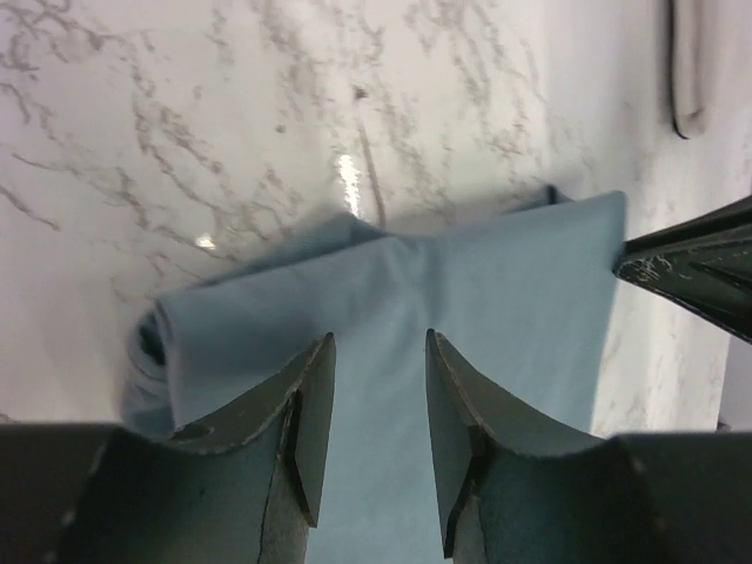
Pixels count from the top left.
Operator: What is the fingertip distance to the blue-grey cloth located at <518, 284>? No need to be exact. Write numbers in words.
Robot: four inches
